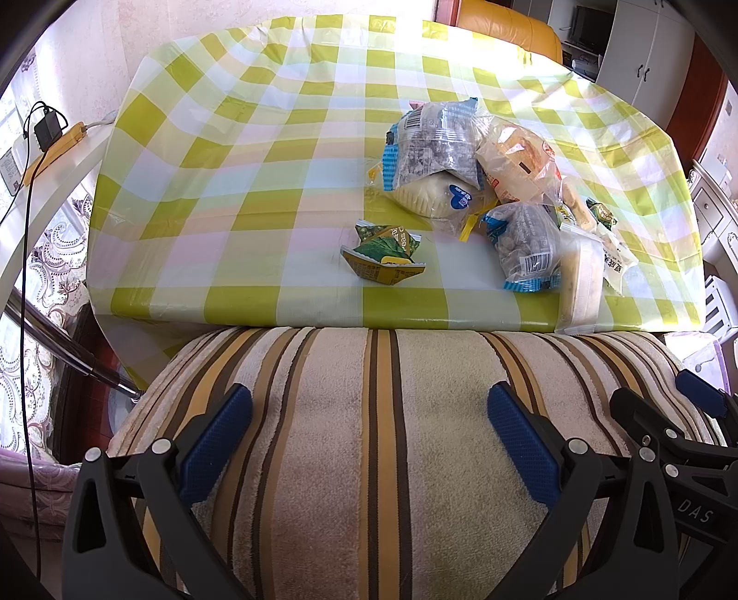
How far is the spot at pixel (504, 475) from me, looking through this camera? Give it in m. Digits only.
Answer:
0.080
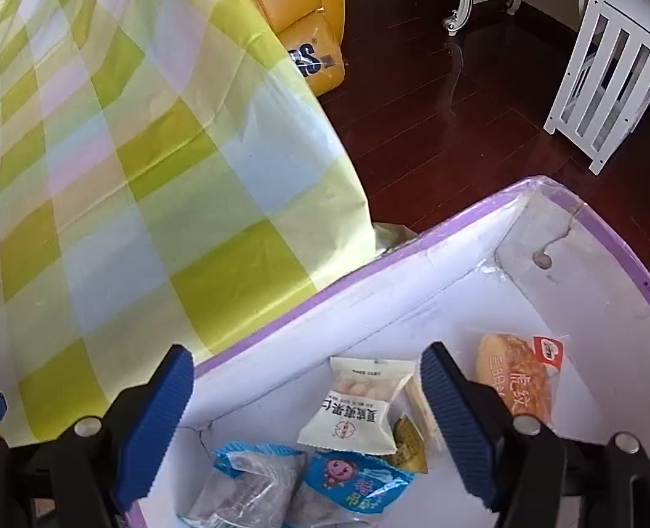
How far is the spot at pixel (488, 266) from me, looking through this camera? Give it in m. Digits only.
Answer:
0.305
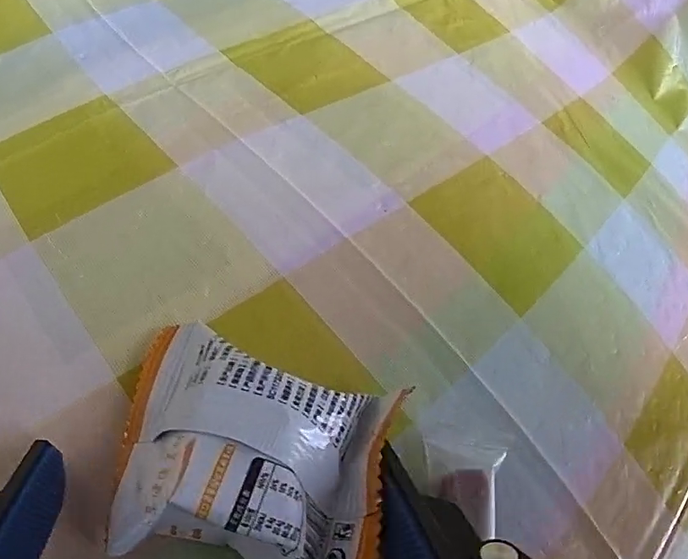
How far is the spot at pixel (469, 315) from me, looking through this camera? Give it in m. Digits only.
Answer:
0.163
